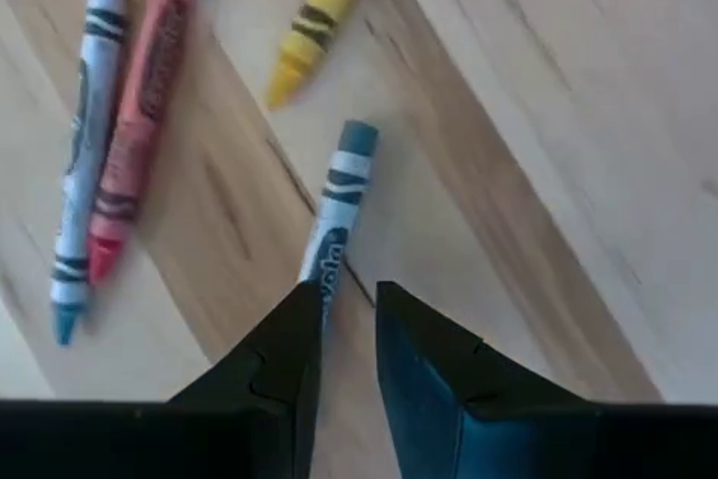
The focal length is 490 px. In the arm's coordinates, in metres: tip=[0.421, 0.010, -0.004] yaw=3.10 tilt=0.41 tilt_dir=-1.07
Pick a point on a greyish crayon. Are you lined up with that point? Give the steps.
Greyish crayon: at (336, 218)
Spot straight below the gripper: (354, 303)
Offset right in the image ≈ -0.004 m
Offset up in the image ≈ 0.020 m
Image right, in the arm's axes = (cos(yaw), sin(yaw)) = (cos(3.10), sin(3.10)) = (-0.999, 0.042)
Image up, in the arm's axes = (-sin(yaw), cos(yaw)) = (-0.042, -0.999)
Move = offset right * image right + offset up * image up = -0.004 * (-0.999, 0.042) + 0.020 * (-0.042, -0.999) = (0.003, -0.020) m
Target = tip + move = (0.421, 0.010) + (0.003, -0.020) = (0.424, -0.010) m
Length of the move = sqrt(0.003^2 + (-0.020)^2) = 0.02022 m
Lined up (within 0.02 m)? 0.02022 >= 0.02, so no
